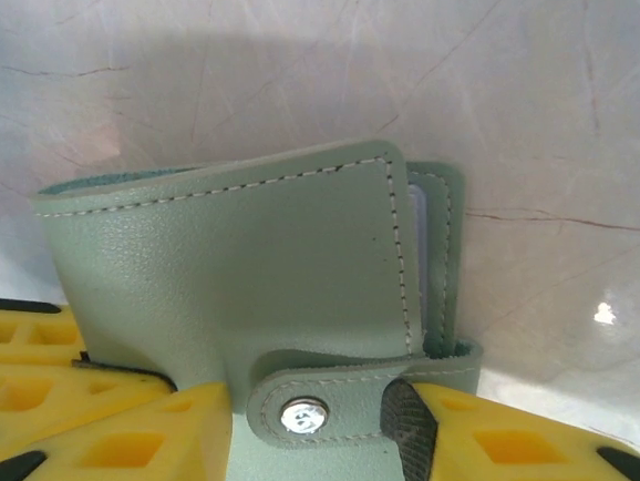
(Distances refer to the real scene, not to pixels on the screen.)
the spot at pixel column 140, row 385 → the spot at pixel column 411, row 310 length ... 58 millimeters
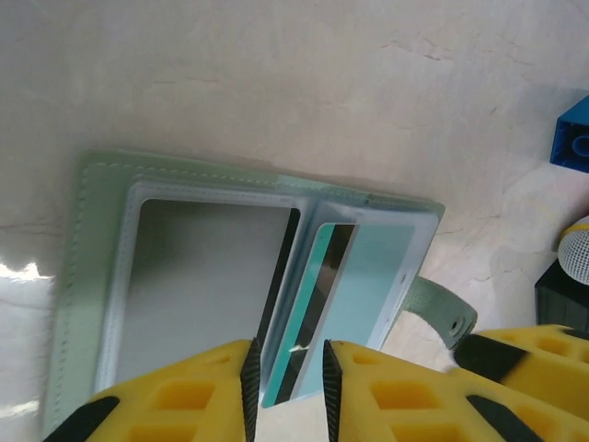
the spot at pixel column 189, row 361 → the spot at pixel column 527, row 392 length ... 125 millimeters
